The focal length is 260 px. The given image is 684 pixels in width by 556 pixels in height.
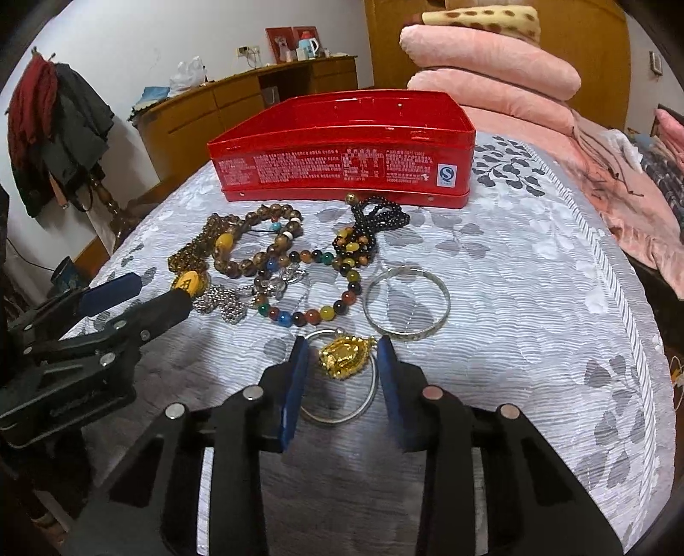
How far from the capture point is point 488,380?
0.353 ft

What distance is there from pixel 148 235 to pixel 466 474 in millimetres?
337

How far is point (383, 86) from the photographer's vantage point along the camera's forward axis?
3109 mm

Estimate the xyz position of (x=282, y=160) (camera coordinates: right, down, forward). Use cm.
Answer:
(-5.2, -10.3, 20.6)

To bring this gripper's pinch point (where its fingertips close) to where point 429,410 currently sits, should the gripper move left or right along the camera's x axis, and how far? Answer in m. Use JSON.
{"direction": "right", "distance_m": 0.025}

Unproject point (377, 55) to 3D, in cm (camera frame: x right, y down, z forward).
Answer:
(49.7, -327.5, 275.1)

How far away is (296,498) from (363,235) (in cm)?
15.3

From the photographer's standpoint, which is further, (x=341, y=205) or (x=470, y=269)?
(x=341, y=205)

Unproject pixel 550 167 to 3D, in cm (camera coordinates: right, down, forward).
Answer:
(28.6, -15.5, 25.3)

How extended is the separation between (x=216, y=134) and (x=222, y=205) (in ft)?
4.95

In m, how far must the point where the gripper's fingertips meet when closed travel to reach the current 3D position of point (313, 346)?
0.02

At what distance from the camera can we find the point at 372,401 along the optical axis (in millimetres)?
111

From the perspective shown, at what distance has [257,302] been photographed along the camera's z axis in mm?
152

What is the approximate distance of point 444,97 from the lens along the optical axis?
0.29 metres

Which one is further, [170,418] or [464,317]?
[464,317]

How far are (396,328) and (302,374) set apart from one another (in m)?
0.06

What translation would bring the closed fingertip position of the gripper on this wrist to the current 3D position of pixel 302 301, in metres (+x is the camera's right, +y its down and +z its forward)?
(-0.026, -0.024, 0.027)

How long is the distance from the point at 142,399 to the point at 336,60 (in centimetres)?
276.0

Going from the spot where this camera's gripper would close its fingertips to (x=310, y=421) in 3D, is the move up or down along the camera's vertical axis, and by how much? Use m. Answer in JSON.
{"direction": "down", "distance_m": 0.028}

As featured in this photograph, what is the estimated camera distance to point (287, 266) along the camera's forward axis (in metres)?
0.17

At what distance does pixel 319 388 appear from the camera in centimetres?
11.8

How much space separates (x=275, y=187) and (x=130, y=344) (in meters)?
0.19

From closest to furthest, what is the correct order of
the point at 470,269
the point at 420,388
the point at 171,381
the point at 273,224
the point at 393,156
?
the point at 420,388
the point at 171,381
the point at 470,269
the point at 393,156
the point at 273,224

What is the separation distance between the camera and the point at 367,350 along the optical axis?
124mm

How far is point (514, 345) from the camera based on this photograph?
0.12 meters

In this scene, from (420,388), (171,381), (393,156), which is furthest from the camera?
(393,156)

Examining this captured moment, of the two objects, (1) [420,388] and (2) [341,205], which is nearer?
(1) [420,388]
